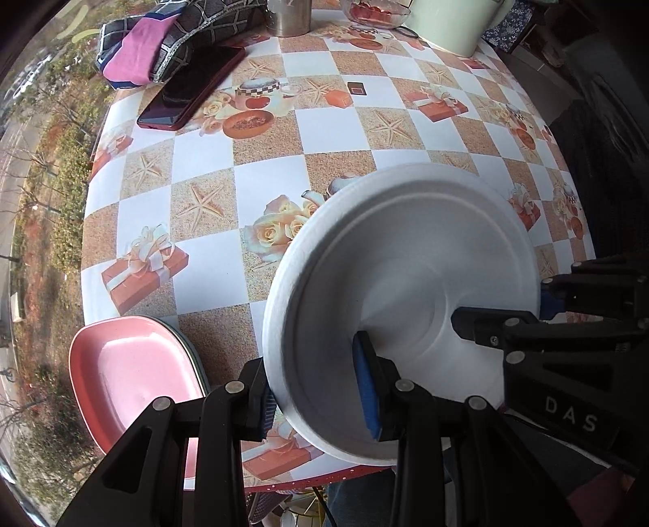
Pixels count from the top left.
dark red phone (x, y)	(x=190, y=93)
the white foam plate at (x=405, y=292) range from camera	0.128 metres
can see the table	yes
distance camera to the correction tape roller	can't see any correction tape roller
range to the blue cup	can't see any blue cup
